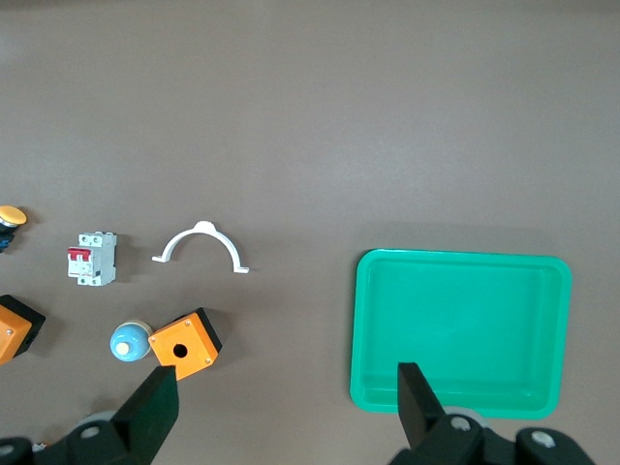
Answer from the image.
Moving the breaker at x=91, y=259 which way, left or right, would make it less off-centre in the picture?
right
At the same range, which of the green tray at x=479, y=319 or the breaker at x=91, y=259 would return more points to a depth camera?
the green tray
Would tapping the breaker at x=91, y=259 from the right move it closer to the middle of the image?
no
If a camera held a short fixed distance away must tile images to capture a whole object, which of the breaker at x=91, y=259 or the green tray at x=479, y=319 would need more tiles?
the green tray
